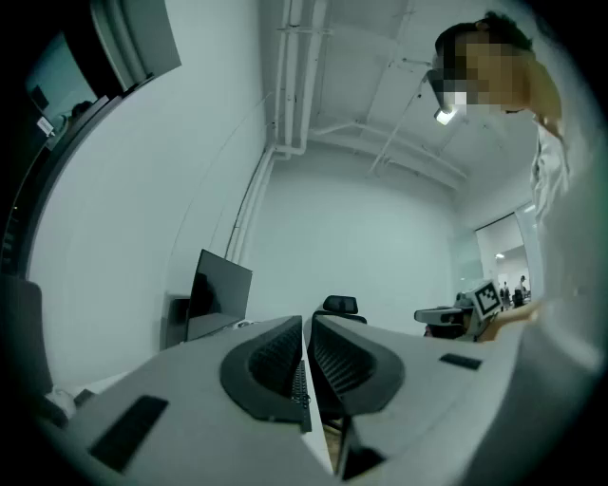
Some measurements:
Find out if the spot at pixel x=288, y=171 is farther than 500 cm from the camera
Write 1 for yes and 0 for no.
0

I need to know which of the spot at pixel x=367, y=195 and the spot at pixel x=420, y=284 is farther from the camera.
Farther: the spot at pixel x=367, y=195

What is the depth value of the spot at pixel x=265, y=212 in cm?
Depth: 171 cm.

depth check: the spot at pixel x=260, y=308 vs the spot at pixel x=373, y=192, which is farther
It would be the spot at pixel x=373, y=192.

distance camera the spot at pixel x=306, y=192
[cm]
Around 190 cm.

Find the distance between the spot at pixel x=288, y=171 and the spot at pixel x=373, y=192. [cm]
It comes to 137 cm.

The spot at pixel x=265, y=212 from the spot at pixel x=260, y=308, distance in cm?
The distance is about 112 cm.

